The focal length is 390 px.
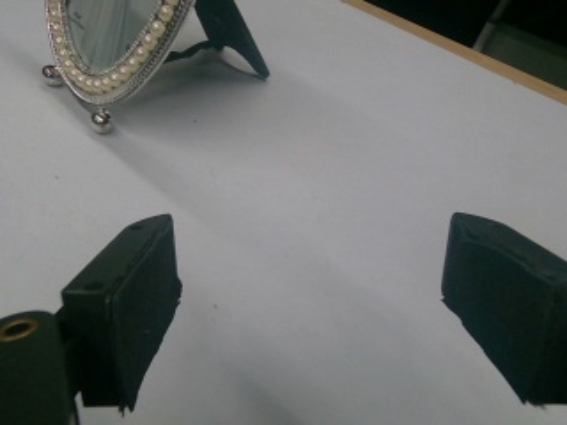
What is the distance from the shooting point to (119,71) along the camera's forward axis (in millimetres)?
190

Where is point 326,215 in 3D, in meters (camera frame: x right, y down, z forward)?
(0.023, 0.001, 0.205)

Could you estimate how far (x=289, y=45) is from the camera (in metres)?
0.33

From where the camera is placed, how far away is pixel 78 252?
15.9 centimetres

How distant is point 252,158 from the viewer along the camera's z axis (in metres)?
0.22

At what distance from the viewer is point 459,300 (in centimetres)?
8.7

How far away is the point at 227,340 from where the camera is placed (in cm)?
14.8

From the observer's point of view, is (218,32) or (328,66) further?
(328,66)

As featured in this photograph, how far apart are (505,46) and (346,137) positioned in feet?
5.12

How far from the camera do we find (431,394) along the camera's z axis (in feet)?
0.50

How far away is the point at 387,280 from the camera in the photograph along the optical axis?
0.607 feet

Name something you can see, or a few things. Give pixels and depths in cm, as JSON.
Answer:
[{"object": "black easel strut", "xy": [229, 34], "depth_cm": 25.6}]

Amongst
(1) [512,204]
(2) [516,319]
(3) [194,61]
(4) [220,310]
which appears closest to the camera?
(2) [516,319]

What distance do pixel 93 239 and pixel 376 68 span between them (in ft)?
0.90

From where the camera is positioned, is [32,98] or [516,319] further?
[32,98]

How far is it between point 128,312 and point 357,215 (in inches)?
6.23

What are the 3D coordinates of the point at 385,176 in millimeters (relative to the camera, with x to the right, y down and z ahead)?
(63, -22, 239)

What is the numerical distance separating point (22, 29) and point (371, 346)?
12.12 inches
